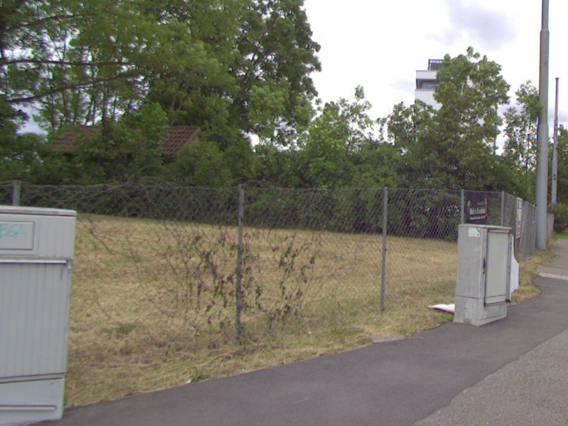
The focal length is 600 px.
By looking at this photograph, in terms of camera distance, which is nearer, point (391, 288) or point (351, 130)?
point (391, 288)

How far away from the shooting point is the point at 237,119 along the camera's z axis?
31.1m

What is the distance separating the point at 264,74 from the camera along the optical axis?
106 feet

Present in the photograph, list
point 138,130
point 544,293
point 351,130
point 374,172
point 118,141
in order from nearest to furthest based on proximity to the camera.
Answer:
1. point 544,293
2. point 374,172
3. point 351,130
4. point 138,130
5. point 118,141

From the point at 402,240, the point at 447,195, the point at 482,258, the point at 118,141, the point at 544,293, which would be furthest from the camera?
the point at 118,141

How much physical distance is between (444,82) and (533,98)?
3.08 metres

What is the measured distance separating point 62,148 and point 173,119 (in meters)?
5.56

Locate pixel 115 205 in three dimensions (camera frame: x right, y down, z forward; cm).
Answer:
(-628, -30, 2399)

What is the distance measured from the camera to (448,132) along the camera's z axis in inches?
767

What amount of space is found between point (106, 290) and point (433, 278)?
4801 mm

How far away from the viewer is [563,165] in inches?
1822

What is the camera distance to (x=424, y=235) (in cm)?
1997

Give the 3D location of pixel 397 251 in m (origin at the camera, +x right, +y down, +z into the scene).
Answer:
(2.86, 0.93, 14.84)

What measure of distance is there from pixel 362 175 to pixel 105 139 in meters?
11.2

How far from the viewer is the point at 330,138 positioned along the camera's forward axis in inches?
846

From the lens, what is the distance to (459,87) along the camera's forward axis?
22613mm

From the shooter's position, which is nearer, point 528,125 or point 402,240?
point 402,240

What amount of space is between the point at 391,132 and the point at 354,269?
12584mm

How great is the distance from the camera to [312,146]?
21742 mm

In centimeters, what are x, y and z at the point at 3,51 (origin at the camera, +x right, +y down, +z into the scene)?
(-897, -506, 2085)

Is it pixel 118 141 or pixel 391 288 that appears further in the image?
pixel 118 141

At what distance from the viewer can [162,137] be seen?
953 inches

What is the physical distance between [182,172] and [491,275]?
18.8 m
